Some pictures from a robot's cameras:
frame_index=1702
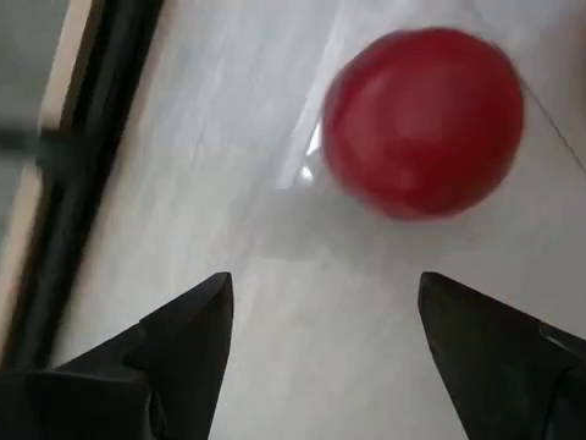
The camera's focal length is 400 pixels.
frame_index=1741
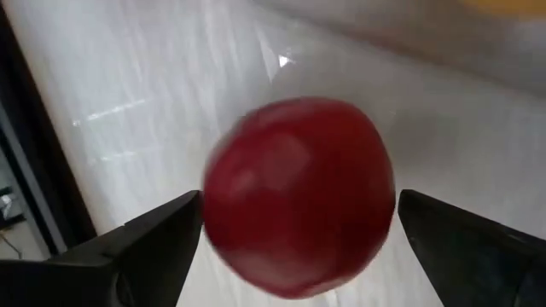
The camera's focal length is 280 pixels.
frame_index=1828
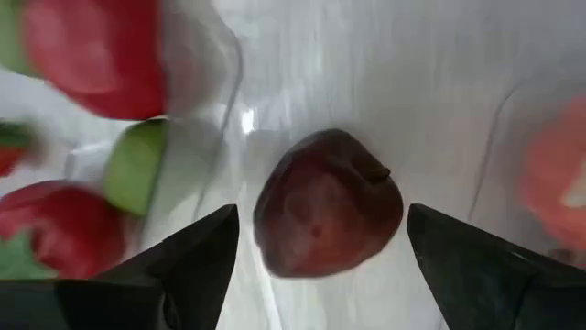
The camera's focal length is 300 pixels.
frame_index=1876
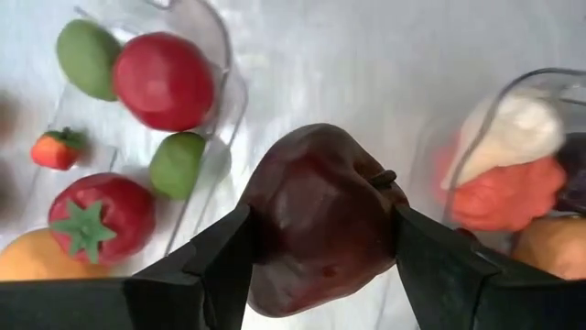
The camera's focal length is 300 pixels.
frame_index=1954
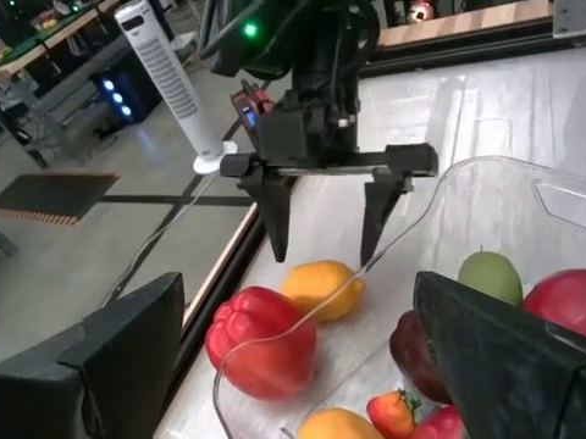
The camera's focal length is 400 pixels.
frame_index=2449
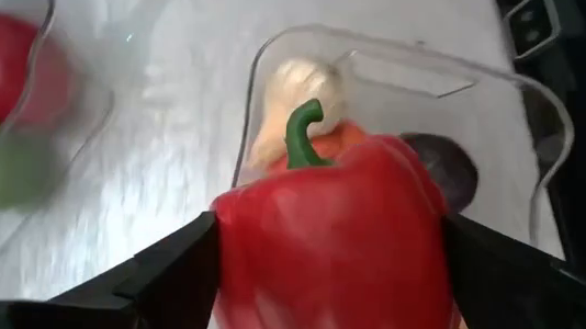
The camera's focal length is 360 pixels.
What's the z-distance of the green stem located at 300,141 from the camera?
12.3 cm

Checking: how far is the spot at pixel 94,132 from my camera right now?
26.6 cm

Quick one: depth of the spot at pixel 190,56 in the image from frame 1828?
18.5 cm

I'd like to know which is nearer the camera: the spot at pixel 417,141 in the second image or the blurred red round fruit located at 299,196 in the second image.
The blurred red round fruit located at 299,196 in the second image

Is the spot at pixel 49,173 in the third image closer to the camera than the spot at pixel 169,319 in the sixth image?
No

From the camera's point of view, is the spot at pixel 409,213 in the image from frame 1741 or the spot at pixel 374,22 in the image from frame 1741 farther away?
The spot at pixel 374,22 in the image from frame 1741

